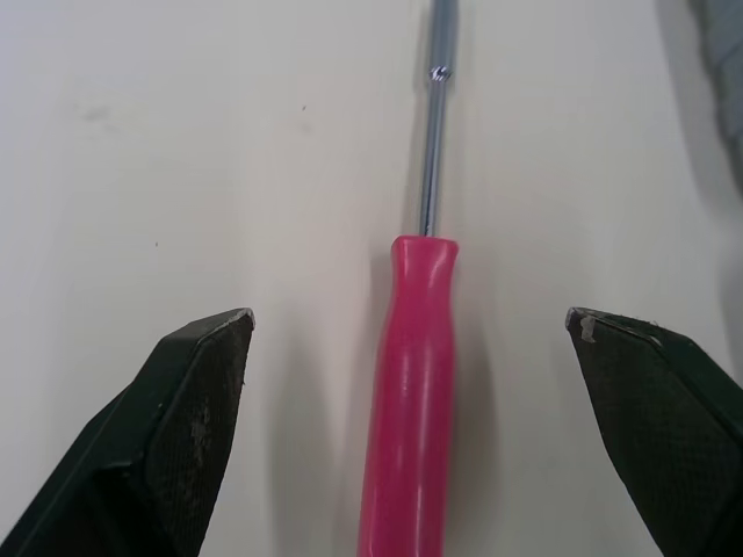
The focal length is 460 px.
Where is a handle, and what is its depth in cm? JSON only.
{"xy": [403, 501], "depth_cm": 10.2}
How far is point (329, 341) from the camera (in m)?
0.13
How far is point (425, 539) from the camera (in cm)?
10.0
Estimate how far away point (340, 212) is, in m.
0.14
